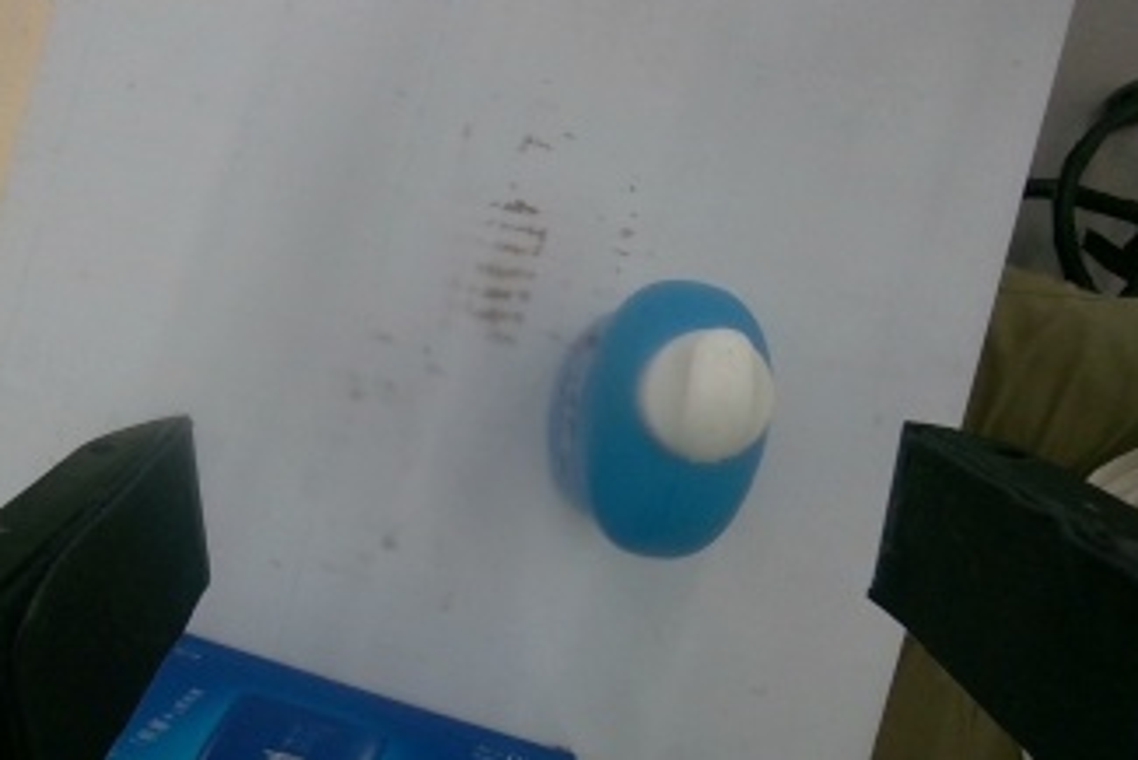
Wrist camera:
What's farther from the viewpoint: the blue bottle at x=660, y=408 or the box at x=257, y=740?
The box.
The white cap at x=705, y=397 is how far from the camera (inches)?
The camera is 7.3in from the white cap at x=705, y=397.
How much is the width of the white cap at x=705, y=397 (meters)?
0.032m
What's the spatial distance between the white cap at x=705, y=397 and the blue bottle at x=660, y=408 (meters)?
Roughly 0.012m.
